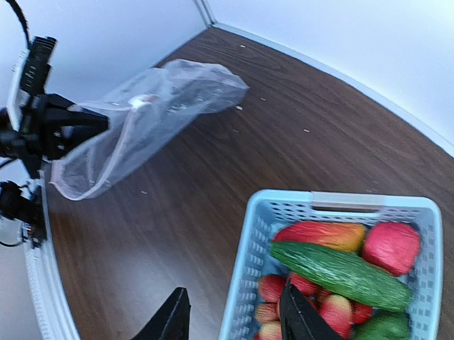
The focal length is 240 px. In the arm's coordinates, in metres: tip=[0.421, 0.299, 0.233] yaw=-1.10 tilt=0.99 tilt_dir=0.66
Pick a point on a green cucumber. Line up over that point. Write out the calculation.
Green cucumber: at (341, 272)
Spot straight below the gripper: (282, 297)
Offset right in the picture ≈ 0.066 m
Offset up in the picture ≈ 0.017 m
Picture right, in the arm's axes = (cos(yaw), sin(yaw)) = (cos(-1.10), sin(-1.10)) = (0.454, -0.891)
Picture up, in the arm's axes = (-sin(yaw), cos(yaw)) = (0.891, 0.454)
Move = offset right × picture right + offset up × picture up = 0.066 × (0.454, -0.891) + 0.017 × (0.891, 0.454) = (0.045, -0.051) m
Target = tip + move = (0.421, 0.299) + (0.045, -0.051) = (0.466, 0.248) m
Distance to move = √(0.045² + (-0.051)²) = 0.068 m
Lined up before moving (within 0.02 m)? 0.068 ≥ 0.02, so no
